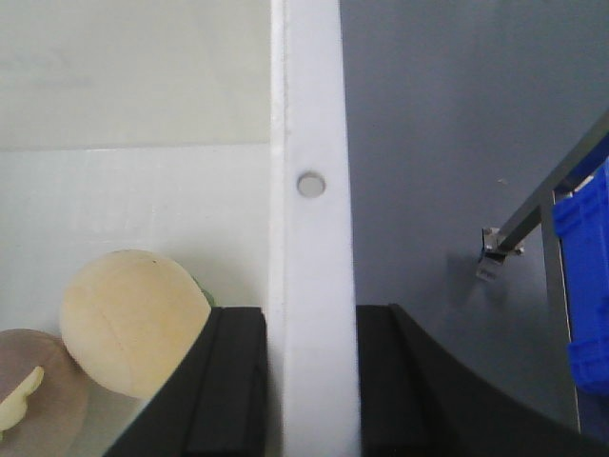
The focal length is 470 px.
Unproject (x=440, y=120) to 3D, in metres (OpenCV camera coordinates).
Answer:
(0.397, -0.271, 1.380)

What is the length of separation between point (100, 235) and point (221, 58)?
15.7 cm

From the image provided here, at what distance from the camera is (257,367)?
0.090 m

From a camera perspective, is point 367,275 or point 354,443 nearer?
point 354,443

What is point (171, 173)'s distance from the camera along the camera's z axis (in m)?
0.350

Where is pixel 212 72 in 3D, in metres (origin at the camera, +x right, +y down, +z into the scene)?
(-0.052, -0.080, 0.269)

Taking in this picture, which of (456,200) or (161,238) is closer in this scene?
(161,238)

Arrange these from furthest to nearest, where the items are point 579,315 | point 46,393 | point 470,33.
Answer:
point 470,33
point 579,315
point 46,393

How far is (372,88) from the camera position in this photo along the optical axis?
143.7 centimetres

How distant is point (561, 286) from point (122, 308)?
0.652 metres

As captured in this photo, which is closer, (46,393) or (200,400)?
(200,400)

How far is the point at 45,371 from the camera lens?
246 millimetres

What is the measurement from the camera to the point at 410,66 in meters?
1.471

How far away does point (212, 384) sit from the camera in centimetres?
8.4

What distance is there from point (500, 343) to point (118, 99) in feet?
3.510

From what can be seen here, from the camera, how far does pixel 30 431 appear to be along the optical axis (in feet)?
0.832

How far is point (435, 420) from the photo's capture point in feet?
0.236

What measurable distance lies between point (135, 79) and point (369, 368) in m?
0.229

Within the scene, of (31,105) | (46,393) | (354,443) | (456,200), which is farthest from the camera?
(456,200)

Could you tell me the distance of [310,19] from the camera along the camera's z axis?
11.9 centimetres

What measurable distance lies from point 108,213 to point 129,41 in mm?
140

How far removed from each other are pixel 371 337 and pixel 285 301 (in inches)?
0.79

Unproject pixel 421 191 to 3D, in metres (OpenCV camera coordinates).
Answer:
(0.317, -0.057, 1.278)
